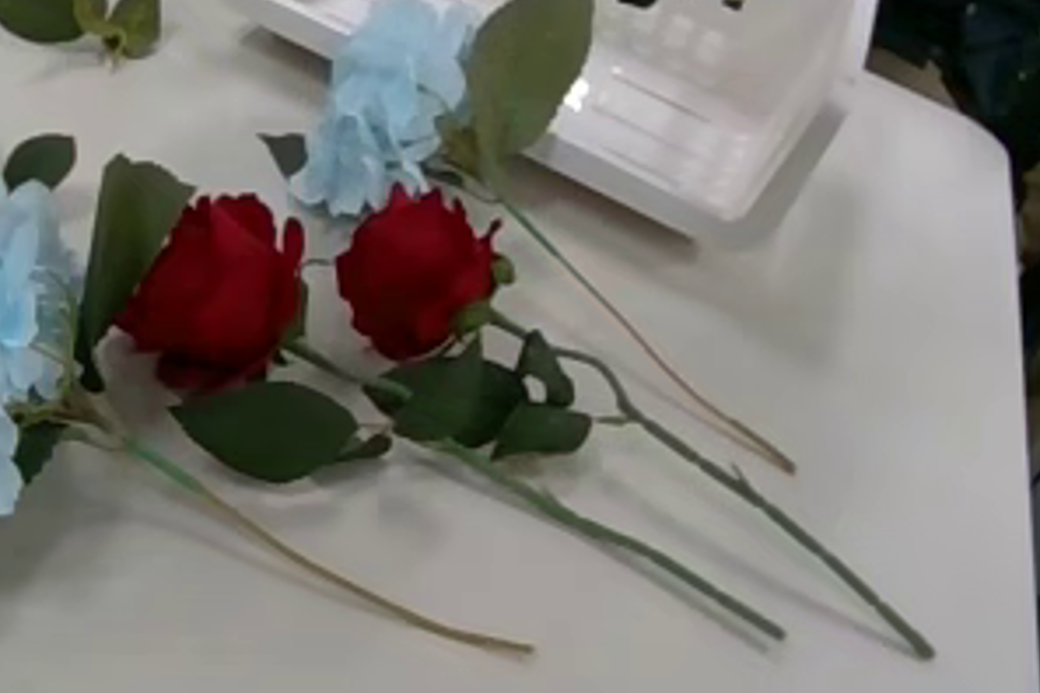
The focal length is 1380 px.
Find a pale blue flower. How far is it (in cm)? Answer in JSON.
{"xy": [386, 99], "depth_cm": 67.7}
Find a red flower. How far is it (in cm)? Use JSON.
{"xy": [225, 288], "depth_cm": 54.6}
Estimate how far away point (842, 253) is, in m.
0.861
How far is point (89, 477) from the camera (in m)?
0.530
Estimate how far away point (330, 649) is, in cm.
49.9
